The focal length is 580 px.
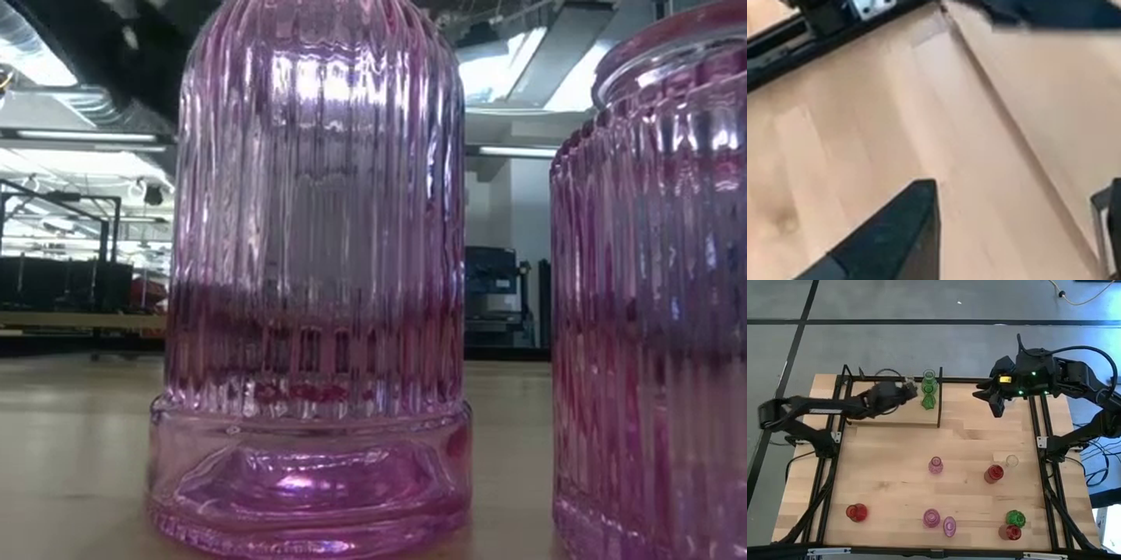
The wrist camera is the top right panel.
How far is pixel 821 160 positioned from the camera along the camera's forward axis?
65.9 cm

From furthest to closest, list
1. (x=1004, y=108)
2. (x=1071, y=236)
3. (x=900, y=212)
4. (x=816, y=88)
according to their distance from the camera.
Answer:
(x=816, y=88)
(x=1004, y=108)
(x=1071, y=236)
(x=900, y=212)

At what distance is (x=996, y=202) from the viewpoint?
1.875ft

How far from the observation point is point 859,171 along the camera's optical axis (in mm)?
636

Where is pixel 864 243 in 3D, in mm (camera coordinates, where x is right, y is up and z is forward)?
(-9, -14, 80)

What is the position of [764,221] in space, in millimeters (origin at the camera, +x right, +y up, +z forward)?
(-182, -87, 639)

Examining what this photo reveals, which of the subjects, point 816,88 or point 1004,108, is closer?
point 1004,108

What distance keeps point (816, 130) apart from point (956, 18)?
0.681ft

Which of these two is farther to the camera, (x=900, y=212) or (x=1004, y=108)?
(x=1004, y=108)

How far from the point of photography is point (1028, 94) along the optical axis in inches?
22.61

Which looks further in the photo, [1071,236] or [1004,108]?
[1004,108]

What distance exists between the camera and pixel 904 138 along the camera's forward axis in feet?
2.107

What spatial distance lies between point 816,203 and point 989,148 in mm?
194

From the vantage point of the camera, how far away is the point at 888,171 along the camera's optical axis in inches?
24.64

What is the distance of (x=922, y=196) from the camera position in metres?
0.097

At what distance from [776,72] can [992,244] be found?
370 millimetres

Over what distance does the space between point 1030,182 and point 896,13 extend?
30.1cm

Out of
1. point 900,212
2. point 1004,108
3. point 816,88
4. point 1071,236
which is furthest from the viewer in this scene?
point 816,88

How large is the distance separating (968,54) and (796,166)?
0.235 meters

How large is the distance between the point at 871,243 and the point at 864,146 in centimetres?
57.6

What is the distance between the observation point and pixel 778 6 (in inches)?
32.28

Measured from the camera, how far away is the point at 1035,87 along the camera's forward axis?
57.5 cm

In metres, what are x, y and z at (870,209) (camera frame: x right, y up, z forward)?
(-0.065, -0.070, 0.608)
